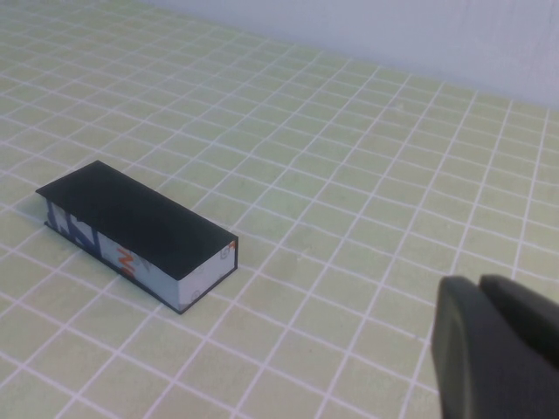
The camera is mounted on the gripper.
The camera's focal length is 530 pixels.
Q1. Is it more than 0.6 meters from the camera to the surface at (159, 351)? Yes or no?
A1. no

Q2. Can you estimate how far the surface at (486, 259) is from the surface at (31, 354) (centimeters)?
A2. 37.5 centimeters

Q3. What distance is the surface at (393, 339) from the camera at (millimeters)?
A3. 400 millimeters

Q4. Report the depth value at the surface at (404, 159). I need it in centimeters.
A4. 58.9 centimeters

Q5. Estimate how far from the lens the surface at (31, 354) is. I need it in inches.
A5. 14.7 inches

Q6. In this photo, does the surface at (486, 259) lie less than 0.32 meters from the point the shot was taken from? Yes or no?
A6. no

